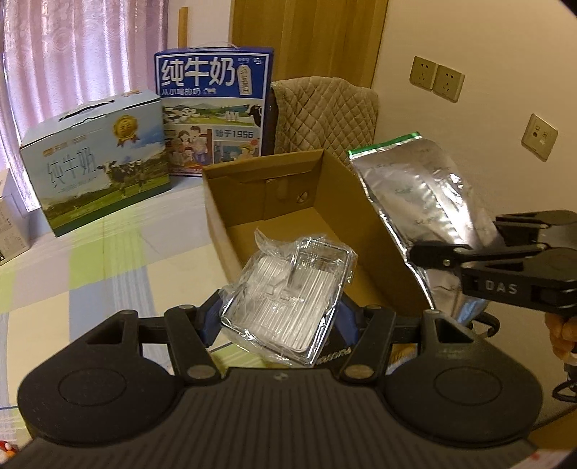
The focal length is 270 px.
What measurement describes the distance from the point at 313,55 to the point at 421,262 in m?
0.632

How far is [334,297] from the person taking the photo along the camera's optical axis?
0.440 ft

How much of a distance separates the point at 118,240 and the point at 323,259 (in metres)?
0.406

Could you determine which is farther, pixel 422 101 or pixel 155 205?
pixel 422 101

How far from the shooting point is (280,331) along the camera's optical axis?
0.411ft

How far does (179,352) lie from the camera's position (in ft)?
0.220

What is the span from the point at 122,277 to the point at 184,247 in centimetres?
11.5

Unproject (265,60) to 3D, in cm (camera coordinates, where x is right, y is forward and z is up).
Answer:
(-2.7, 40.3, 29.5)

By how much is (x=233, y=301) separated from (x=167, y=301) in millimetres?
259

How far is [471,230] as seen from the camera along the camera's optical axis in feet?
0.546

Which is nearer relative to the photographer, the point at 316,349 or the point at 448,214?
the point at 316,349

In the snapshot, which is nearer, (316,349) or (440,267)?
(316,349)

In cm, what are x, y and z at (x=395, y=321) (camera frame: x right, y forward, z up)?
(4.2, 8.9, -3.4)

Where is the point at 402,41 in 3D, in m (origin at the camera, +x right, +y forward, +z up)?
(0.367, 0.601, 0.566)

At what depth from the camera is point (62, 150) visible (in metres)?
0.318

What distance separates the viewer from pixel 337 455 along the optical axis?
0.035m

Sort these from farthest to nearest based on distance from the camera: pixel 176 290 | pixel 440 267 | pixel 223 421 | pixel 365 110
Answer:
pixel 365 110
pixel 176 290
pixel 440 267
pixel 223 421

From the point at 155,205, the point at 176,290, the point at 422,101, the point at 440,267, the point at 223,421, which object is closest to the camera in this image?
the point at 223,421

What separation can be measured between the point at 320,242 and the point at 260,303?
0.161 feet

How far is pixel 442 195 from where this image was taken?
187 mm

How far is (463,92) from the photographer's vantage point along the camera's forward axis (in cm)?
52.1

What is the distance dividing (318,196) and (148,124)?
33.9 cm

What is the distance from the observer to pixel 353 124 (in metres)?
0.756
